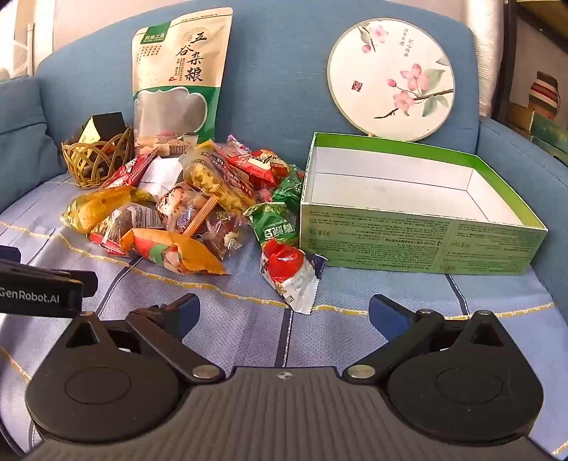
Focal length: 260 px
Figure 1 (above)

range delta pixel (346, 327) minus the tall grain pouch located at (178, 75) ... -5.3 inches
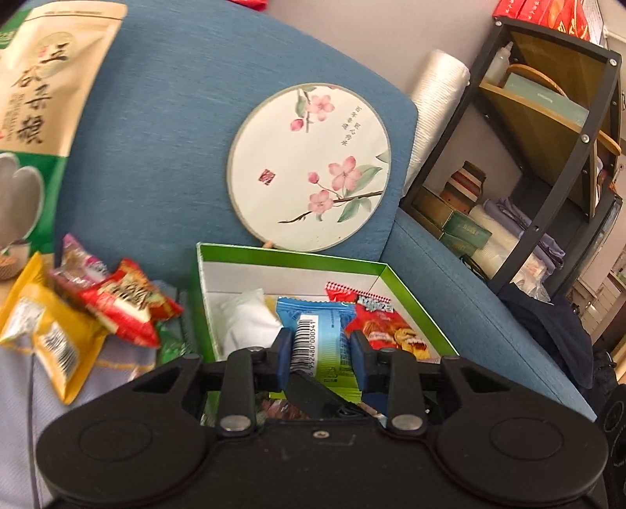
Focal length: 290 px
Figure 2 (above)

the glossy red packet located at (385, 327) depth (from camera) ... 10.5 inches
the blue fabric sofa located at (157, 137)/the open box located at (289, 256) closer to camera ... the blue fabric sofa
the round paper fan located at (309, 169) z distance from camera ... 12.1 inches
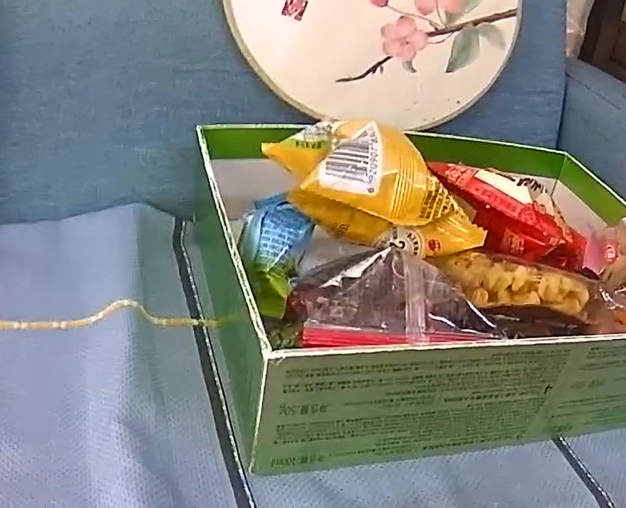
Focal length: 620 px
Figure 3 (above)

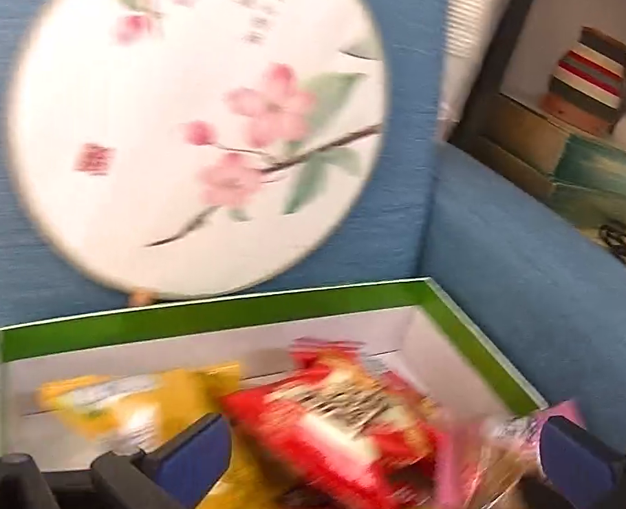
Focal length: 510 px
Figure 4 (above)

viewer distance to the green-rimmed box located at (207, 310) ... 11.1 inches
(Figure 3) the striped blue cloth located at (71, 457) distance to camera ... 8.8 inches
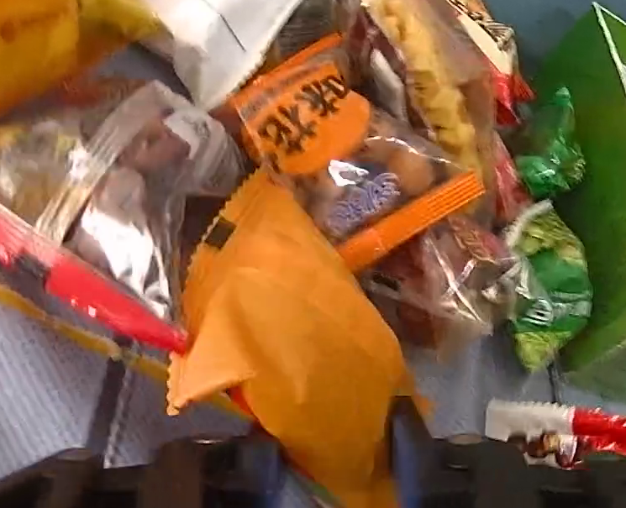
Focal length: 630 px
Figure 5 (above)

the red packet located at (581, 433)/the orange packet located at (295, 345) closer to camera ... the orange packet
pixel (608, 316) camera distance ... 8.6 inches
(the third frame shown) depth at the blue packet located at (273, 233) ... 10.7 inches
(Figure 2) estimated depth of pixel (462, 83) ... 15.6 inches
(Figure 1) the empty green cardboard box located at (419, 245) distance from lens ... 8.5 inches
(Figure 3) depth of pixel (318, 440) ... 9.3 inches
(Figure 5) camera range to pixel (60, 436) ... 5.2 inches
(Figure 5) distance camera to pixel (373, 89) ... 7.1 inches
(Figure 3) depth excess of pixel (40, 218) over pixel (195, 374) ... 3.7 inches
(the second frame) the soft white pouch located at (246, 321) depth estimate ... 9.6 inches
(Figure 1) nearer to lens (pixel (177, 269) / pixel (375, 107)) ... pixel (177, 269)
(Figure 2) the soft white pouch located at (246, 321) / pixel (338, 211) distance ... 7.2 inches
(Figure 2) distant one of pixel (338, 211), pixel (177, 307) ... pixel (338, 211)
